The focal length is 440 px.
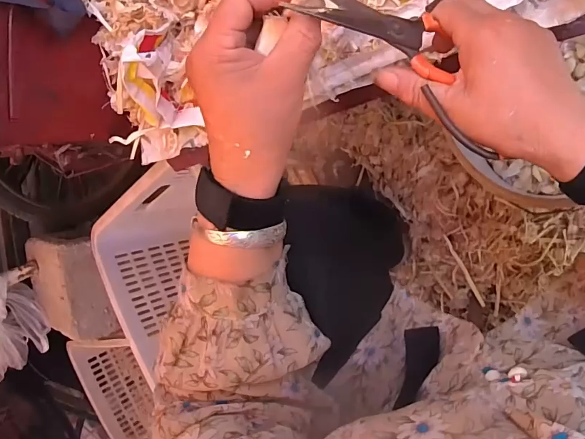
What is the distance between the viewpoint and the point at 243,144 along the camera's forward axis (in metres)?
0.24

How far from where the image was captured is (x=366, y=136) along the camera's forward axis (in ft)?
2.35

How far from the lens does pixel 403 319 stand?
0.40 metres

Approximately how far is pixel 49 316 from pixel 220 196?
30.95 inches

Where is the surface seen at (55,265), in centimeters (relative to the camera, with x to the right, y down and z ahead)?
(-45.1, 9.9, 73.8)

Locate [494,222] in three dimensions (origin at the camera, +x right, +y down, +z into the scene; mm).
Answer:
(312, 9, 634)

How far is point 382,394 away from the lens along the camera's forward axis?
361 millimetres

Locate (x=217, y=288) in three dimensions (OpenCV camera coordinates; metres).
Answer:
(-0.048, 0.043, 0.270)

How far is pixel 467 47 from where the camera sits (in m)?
0.22

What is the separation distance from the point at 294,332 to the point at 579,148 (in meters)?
0.21

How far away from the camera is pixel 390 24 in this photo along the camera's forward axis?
23.1 centimetres

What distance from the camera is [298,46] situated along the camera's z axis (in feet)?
0.73

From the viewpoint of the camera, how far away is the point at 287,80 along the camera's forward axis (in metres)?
0.23

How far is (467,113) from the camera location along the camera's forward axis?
22.4 cm

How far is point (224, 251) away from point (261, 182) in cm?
4.8
